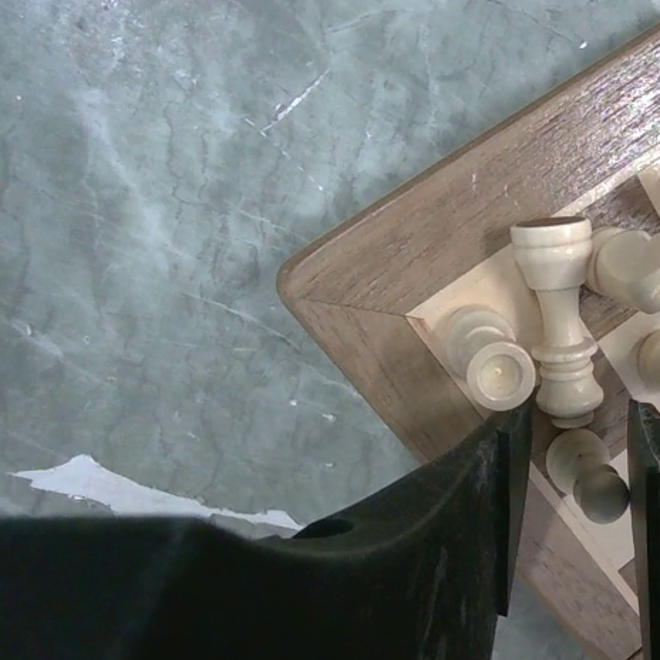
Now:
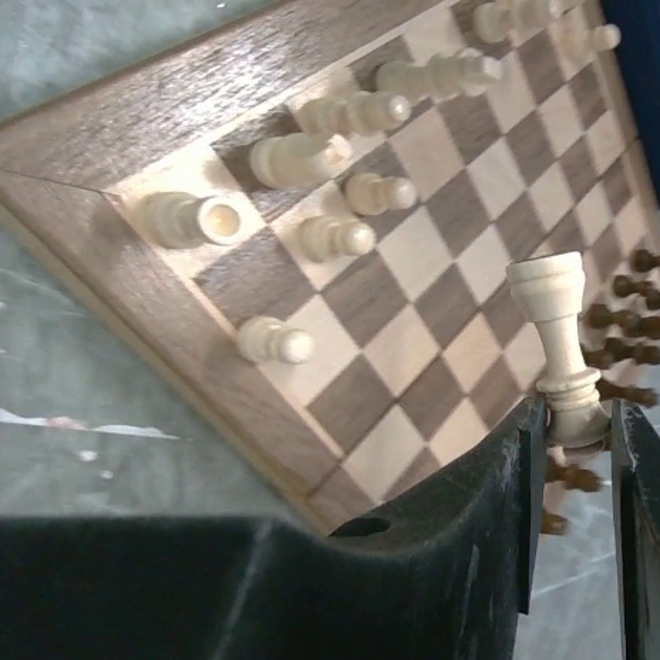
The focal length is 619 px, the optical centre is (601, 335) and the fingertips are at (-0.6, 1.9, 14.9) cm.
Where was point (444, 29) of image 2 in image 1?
out of view
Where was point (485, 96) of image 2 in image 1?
out of view
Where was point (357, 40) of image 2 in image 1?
out of view
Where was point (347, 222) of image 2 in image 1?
out of view
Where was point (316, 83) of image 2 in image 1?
out of view
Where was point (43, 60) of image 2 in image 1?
[387, 149]
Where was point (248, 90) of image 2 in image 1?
[592, 163]
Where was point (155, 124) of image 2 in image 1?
[474, 222]
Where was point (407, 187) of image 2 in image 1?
out of view
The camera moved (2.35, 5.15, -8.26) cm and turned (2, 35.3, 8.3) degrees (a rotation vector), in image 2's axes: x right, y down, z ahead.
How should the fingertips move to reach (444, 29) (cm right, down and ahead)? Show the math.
In image 1: out of view, so can't triangulate
Depth by eye ≈ 26.3 cm
Right of the camera = (x − centre x) × depth / focal length = (444 − 601) × 26.3 / 619 = -6.7 cm
Down from the camera = (y − centre y) × depth / focal length = (29 − 335) × 26.3 / 619 = -13.0 cm
Offset = (right, down, depth) − fingertips = (-6.7, -13.0, 26.3) − (-0.6, 1.9, 14.9) = (-6.1, -14.9, 11.4) cm
Would the fingertips close on that exact spot? no
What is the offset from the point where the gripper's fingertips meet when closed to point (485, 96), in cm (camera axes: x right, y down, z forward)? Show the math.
In image 1: out of view, so can't triangulate
Depth by eye ≈ 28.7 cm
Right of the camera = (x − centre x) × depth / focal length = (485 − 601) × 28.7 / 619 = -5.4 cm
Down from the camera = (y − centre y) × depth / focal length = (96 − 335) × 28.7 / 619 = -11.1 cm
Offset = (right, down, depth) − fingertips = (-5.4, -11.1, 28.7) − (-0.6, 1.9, 14.9) = (-4.8, -13.0, 13.8) cm
Would the fingertips close on that exact spot? no
